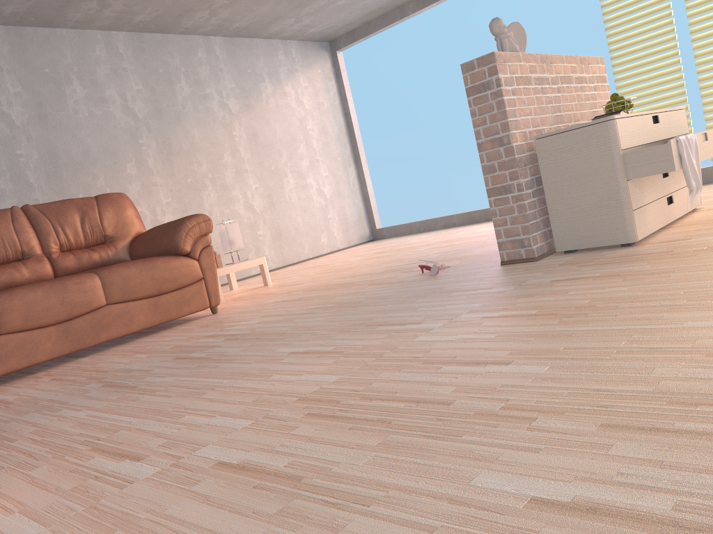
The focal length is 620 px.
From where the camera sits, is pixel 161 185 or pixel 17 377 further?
pixel 161 185

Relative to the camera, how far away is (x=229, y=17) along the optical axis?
5.84 metres

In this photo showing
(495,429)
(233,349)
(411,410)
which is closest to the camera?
(495,429)

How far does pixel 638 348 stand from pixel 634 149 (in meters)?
2.25

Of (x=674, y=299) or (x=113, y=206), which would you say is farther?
(x=113, y=206)

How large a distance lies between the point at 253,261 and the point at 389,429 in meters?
3.79

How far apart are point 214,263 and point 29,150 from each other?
2.11 m

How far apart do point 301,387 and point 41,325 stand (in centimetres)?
205

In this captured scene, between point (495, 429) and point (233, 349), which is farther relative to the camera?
point (233, 349)

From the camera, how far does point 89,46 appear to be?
5.33m

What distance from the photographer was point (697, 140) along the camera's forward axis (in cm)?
300

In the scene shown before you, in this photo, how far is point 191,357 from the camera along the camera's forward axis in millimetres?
2646

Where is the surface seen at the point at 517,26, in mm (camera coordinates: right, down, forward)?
(862, -1291, 3303)

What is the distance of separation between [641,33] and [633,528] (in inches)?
212

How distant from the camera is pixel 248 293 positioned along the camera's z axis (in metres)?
4.82

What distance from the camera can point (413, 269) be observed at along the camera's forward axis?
3924 mm

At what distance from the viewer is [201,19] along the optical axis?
5.70 metres

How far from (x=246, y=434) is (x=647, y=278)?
4.90 ft

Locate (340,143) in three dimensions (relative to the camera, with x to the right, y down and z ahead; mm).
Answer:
(-197, -1489, 7440)

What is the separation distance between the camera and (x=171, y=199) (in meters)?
5.75

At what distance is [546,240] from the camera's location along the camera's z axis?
3206 mm

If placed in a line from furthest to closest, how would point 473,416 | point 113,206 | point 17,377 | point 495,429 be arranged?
point 113,206
point 17,377
point 473,416
point 495,429

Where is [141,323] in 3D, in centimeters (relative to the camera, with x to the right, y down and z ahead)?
(-125, 33, 359)
